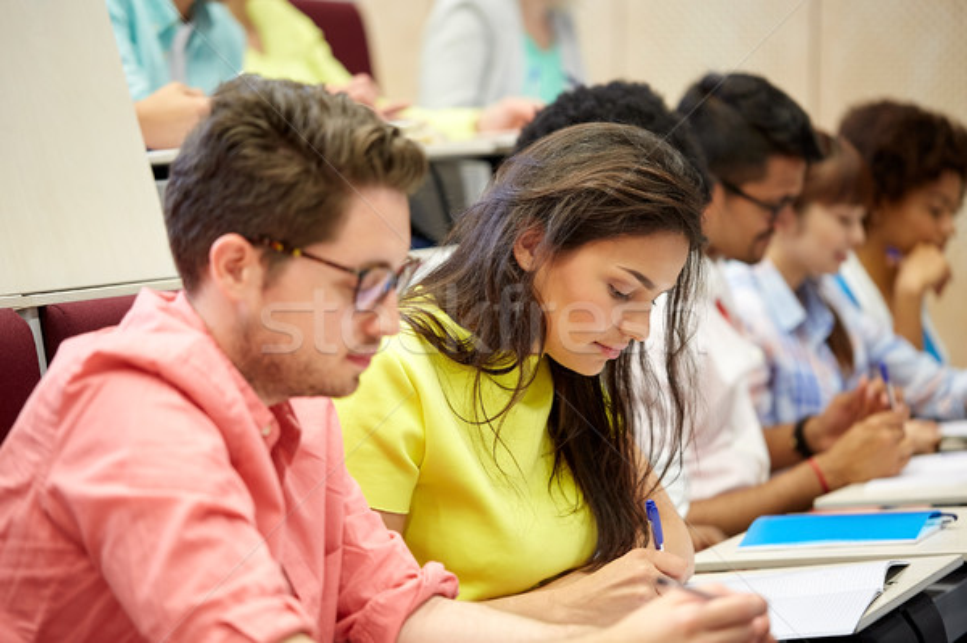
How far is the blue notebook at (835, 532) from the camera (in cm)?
378.9
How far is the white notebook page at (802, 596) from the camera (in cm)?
350.4
